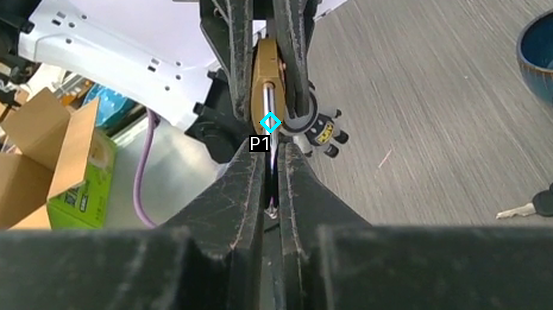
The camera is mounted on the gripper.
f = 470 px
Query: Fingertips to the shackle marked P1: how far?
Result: I estimate 12 millimeters.
